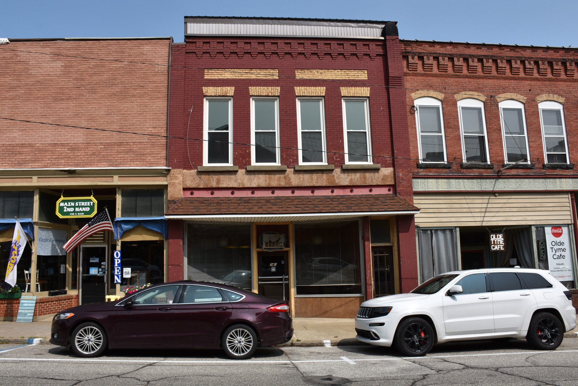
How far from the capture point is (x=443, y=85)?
46.2 feet

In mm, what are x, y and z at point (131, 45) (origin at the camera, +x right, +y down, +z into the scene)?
(-4726, -4436, 13281)

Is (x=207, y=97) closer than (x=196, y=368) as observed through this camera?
No

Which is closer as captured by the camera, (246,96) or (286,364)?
(286,364)

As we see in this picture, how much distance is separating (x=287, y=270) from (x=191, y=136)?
4849 mm

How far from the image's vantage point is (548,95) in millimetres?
14578

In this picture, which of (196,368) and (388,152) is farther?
(388,152)

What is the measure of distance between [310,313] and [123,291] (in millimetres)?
5339

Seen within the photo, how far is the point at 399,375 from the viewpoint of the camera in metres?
6.82

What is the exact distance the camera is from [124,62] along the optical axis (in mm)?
13180

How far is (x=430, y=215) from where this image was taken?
13.4 m

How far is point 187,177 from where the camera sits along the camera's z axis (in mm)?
12727

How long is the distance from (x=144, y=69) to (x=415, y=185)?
880cm

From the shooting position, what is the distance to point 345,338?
988 centimetres

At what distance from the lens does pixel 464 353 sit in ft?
27.9

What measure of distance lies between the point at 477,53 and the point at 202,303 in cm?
1182

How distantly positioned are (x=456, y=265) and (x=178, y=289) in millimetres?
8655

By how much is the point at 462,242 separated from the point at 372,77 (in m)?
6.35

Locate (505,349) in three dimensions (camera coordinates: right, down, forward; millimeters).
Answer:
(4385, 3168, 8984)

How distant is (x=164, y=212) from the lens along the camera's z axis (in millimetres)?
12539

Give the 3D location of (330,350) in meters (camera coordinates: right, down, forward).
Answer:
(0.85, 3.24, 9.13)
